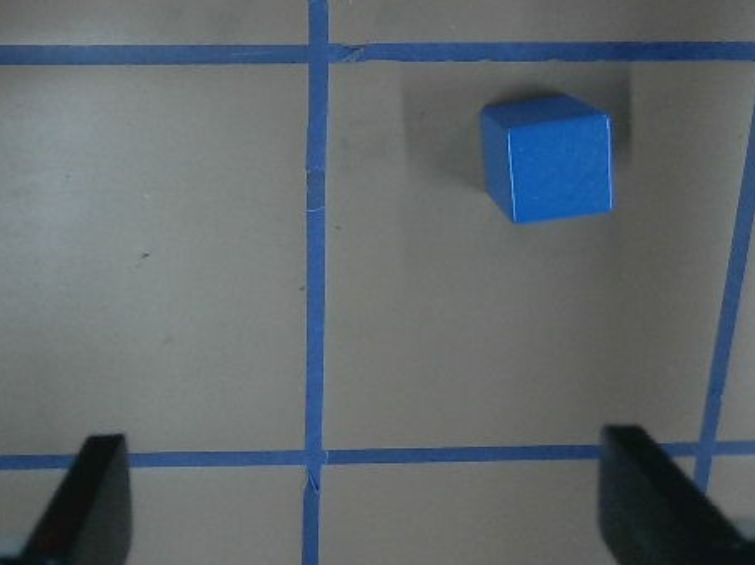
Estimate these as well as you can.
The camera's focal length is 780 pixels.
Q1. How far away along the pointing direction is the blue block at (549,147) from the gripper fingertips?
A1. 20.9 centimeters

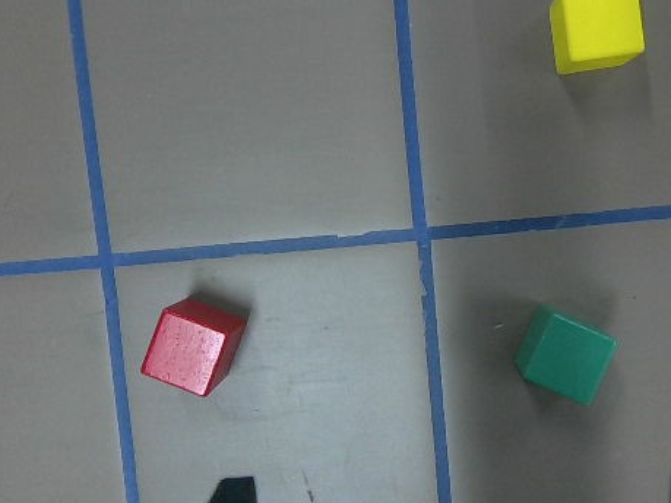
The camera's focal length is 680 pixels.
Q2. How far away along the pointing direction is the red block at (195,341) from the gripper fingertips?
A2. 30.3 centimeters

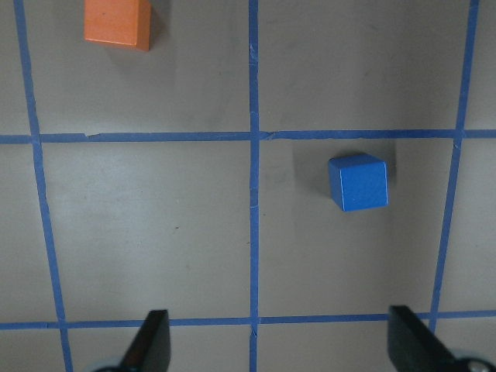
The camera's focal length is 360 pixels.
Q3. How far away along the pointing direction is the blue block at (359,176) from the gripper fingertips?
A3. 22.0 centimeters

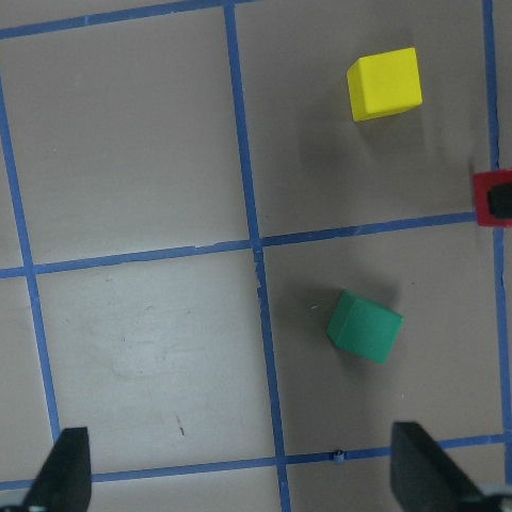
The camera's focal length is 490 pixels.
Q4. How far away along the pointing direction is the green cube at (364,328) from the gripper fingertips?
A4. 30.0 centimeters

